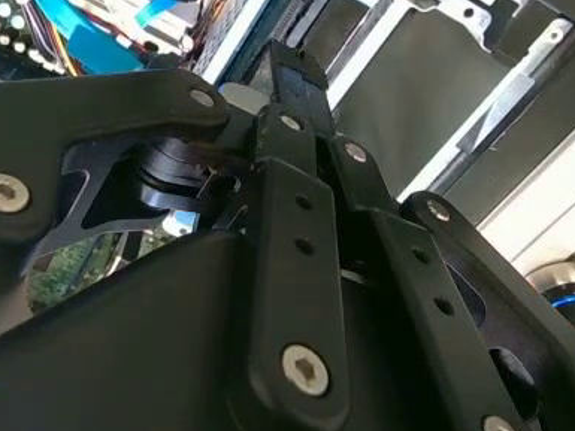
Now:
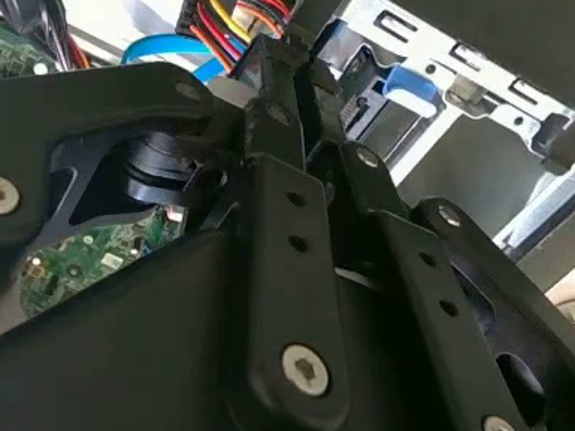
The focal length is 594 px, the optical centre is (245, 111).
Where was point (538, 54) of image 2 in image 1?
out of view
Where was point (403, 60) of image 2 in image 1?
out of view
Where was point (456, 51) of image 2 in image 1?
out of view
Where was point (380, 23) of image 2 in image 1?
out of view
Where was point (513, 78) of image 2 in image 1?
out of view
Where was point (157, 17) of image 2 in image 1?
out of view
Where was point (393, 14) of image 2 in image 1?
out of view
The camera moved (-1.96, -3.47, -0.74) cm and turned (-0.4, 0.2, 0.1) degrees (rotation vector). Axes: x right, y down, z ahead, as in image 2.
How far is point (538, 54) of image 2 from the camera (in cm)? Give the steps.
Same point in image 1: out of view, so can't triangulate
Depth ≈ 16.1 cm
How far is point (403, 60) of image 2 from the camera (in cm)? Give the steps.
Same point in image 1: out of view, so can't triangulate
Depth ≈ 17.9 cm
